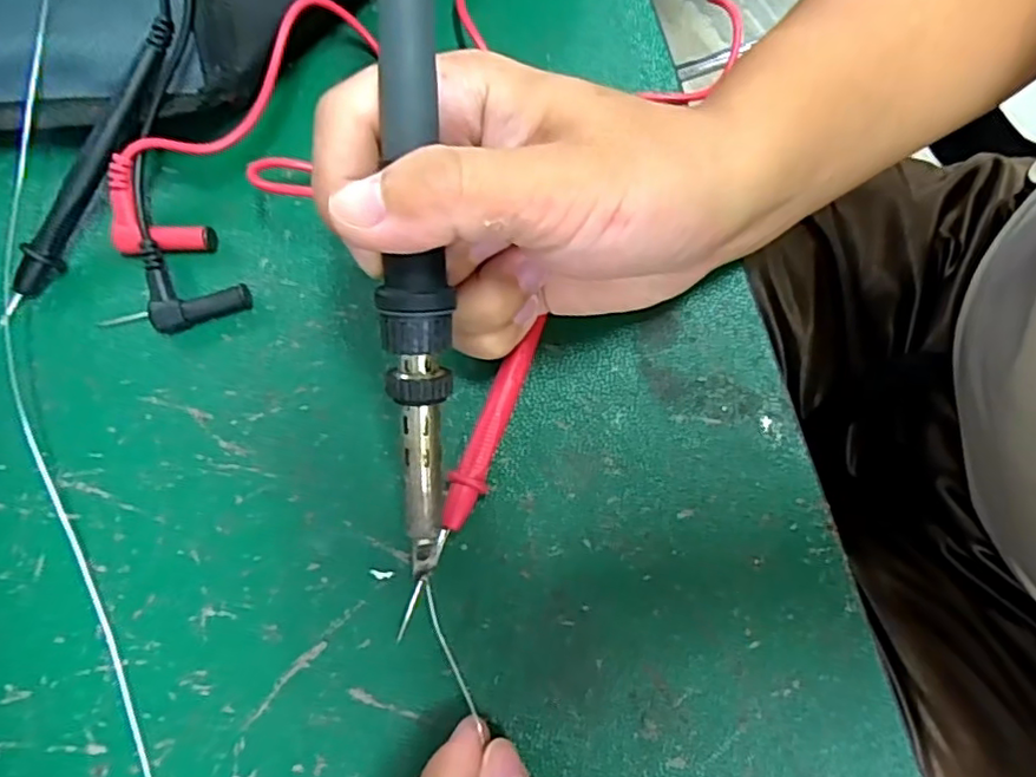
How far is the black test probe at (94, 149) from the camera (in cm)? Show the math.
Opposite edges: (173, 31), (16, 302)
Physical span: about 11.4 cm
Span in pixels = sqrt((173 - 16)^2 + (302 - 31)^2) = 313 px
Focal length: about 690 px
Depth = focal length * physical span / span in pixels = 690 * 11.4 / 313 = 25.1 cm
